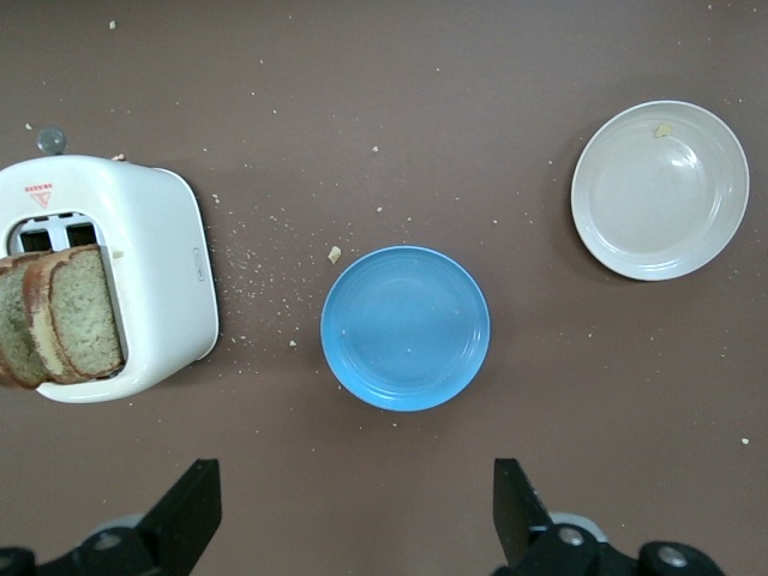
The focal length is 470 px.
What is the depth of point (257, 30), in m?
0.525
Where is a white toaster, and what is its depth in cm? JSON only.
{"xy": [157, 275], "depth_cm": 43.3}
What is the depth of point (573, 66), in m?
0.523
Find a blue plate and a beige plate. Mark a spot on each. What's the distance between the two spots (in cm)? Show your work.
Blue plate: at (406, 328), depth: about 56.6 cm
Beige plate: at (658, 190), depth: about 53.2 cm
Gap across the image: about 33.2 cm
Depth gap = 56.6 - 53.2 = 3.4 cm
Total distance = sqrt(gap across the image^2 + depth gap^2) = sqrt(33.2^2 + 3.4^2) = 33.4 cm
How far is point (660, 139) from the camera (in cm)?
52.7
